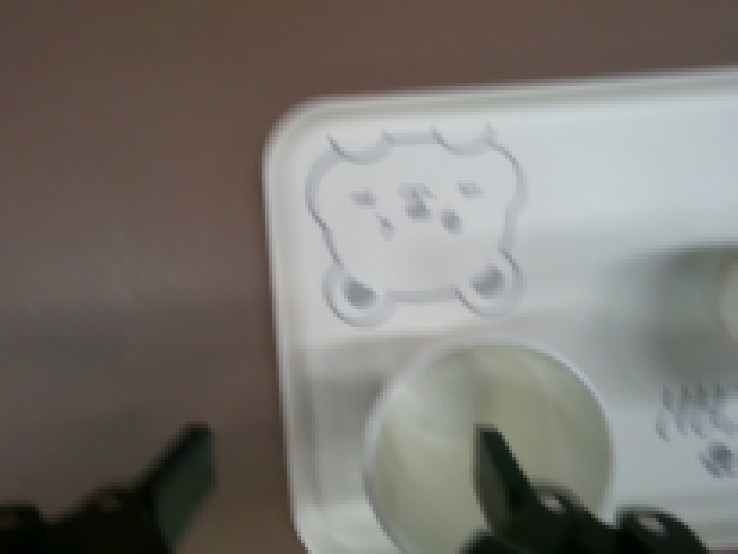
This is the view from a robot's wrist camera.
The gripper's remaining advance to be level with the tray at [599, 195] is 6.1 cm.
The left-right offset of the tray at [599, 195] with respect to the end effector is 12.1 cm to the right.
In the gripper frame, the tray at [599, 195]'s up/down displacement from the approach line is 9.9 cm up.
